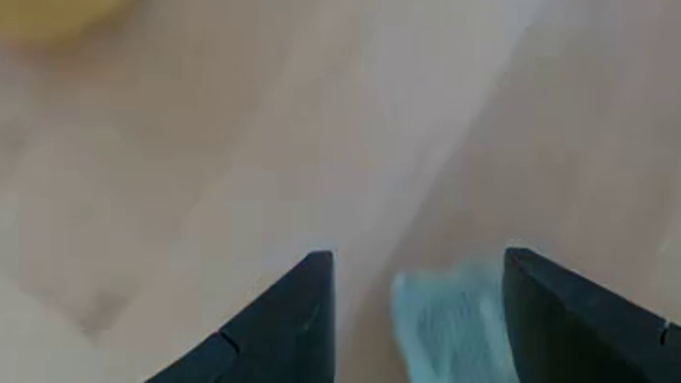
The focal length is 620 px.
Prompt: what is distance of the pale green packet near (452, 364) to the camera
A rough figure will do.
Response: 13 centimeters

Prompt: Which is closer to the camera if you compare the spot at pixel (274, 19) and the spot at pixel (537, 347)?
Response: The spot at pixel (537, 347)

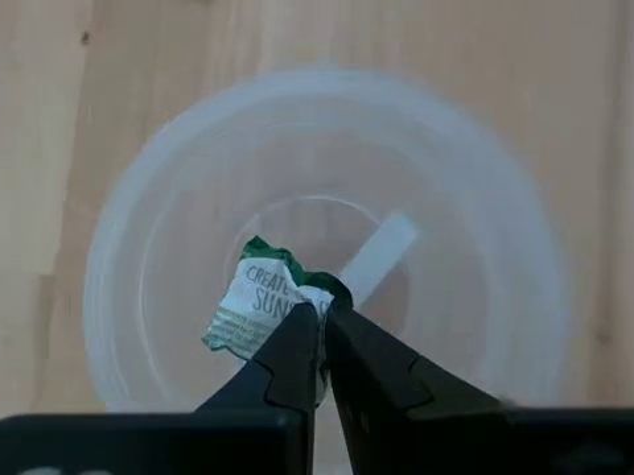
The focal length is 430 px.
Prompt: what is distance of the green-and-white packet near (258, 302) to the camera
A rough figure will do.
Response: 11 centimeters

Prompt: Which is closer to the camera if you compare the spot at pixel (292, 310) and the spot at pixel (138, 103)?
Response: The spot at pixel (292, 310)

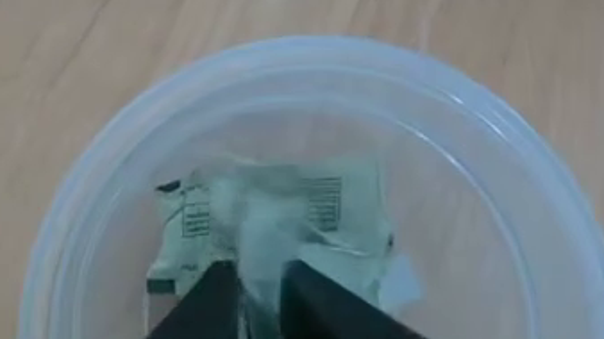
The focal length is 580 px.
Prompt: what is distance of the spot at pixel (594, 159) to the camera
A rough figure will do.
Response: 18 centimeters

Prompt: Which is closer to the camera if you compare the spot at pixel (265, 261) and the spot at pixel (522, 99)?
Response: The spot at pixel (265, 261)

